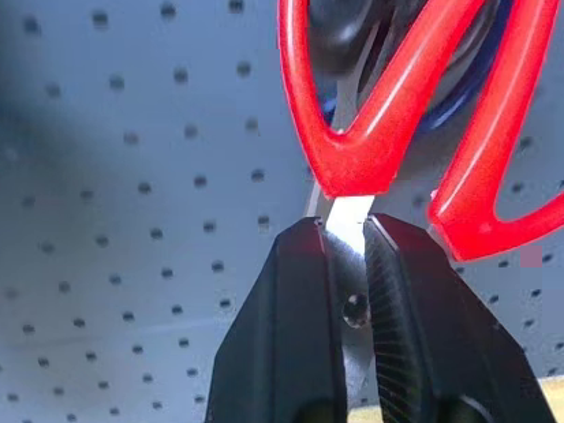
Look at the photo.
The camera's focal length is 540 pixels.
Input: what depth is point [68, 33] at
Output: Close to 18.6 centimetres.
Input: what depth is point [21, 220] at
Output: Close to 23.4 centimetres.
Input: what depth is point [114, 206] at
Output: Close to 23.3 centimetres.
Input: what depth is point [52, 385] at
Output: Close to 30.6 centimetres.
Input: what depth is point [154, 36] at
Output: Close to 18.8 centimetres.
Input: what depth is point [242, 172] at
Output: Close to 22.5 centimetres.
